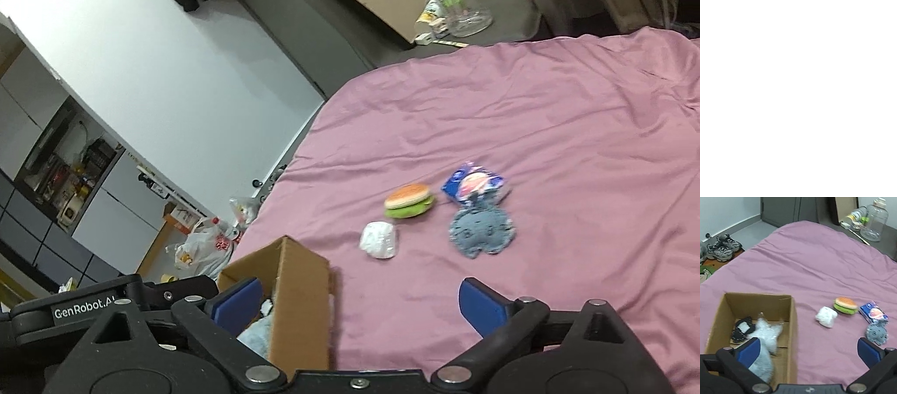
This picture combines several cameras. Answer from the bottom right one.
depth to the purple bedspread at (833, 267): 0.533 metres
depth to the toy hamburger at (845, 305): 0.392 metres
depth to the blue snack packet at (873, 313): 0.398 metres
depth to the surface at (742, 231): 1.497 metres
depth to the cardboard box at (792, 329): 0.283 metres
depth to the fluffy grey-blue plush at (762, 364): 0.260 metres
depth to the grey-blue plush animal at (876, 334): 0.354 metres
